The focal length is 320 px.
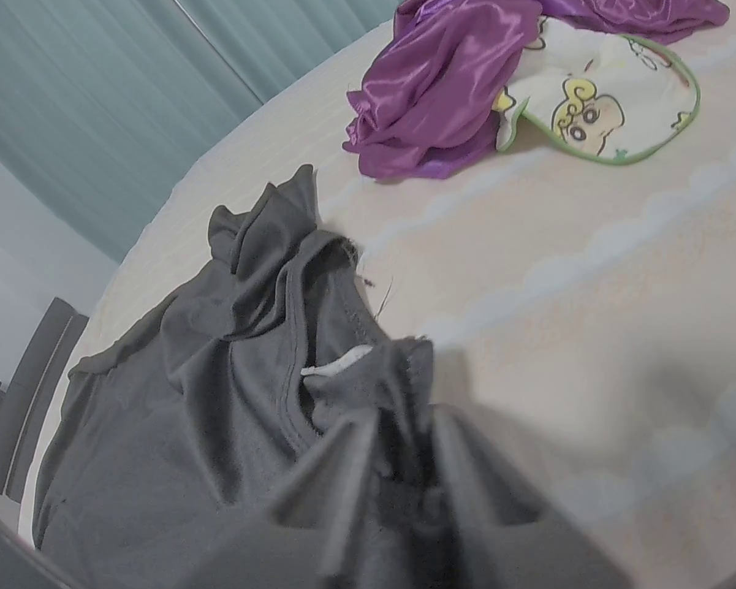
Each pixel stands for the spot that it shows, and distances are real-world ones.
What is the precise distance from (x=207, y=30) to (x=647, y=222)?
166.5 centimetres

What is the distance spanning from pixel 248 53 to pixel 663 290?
5.318ft

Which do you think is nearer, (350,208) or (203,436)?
(203,436)

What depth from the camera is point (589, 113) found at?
0.119m

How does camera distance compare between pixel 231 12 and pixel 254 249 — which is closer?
pixel 254 249

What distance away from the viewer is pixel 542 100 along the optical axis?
12.2cm

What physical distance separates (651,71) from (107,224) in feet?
8.342

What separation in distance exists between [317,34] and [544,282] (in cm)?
150.9

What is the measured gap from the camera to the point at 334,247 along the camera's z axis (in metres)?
0.182

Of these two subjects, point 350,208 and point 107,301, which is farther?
point 107,301

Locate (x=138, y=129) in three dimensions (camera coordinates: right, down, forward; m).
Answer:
(-1.237, -0.816, 1.331)

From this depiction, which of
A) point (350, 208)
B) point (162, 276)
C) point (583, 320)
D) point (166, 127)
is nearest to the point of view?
point (583, 320)

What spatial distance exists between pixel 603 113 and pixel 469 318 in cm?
12.5

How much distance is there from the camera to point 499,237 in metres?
0.136

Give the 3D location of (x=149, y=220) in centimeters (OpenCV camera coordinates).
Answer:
(-141.2, -42.6, 178.4)

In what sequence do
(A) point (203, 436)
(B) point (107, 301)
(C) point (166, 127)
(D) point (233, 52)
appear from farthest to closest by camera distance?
(C) point (166, 127) → (D) point (233, 52) → (B) point (107, 301) → (A) point (203, 436)

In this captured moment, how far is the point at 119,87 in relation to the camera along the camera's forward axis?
114.2 cm

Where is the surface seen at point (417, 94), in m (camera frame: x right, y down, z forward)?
(0.028, -0.117, 0.161)

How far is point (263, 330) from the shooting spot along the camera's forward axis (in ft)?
0.629

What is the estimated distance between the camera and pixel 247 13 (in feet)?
3.242

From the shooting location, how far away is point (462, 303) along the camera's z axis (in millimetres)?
130

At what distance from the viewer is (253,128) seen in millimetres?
789
